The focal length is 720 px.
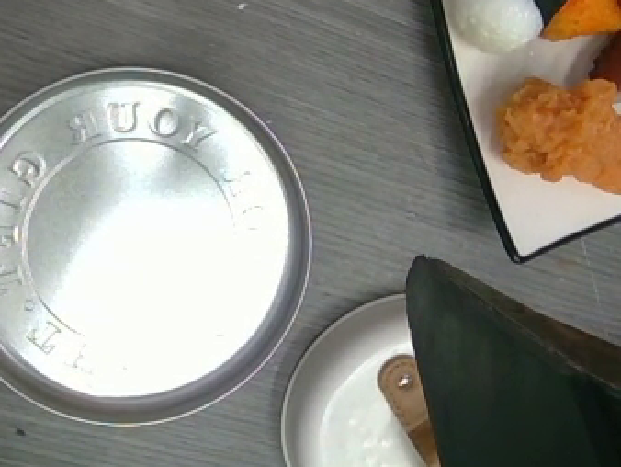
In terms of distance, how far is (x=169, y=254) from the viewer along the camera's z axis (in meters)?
0.281

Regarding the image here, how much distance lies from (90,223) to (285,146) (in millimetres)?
82

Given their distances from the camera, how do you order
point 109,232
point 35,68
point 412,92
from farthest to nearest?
point 412,92, point 109,232, point 35,68

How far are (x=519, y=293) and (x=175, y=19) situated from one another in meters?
0.187

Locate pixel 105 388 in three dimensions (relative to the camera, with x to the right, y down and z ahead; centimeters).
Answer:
(-8.2, 6.2, 28.4)

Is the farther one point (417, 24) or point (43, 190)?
point (417, 24)

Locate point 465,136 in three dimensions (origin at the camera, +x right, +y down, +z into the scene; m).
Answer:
(0.059, -0.038, 0.288)

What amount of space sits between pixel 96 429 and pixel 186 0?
6.84 inches

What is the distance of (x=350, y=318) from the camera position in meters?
0.305

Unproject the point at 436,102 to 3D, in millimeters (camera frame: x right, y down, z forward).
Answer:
(50, -54, 300)

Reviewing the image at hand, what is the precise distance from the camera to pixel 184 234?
28.1cm

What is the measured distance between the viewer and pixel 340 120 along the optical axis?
0.953ft

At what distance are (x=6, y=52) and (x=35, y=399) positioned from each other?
13.2 centimetres

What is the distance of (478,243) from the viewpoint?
1.047 ft

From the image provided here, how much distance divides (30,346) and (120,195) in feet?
0.227

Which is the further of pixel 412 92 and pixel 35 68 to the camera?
pixel 412 92

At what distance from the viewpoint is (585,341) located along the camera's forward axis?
10.6 centimetres

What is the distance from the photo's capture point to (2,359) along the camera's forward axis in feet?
0.881

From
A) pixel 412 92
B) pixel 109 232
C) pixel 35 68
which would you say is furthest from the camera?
pixel 412 92

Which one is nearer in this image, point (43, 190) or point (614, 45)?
point (43, 190)

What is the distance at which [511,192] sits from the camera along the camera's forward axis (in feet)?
0.961

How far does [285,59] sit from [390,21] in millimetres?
45

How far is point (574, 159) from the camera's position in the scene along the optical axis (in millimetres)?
270
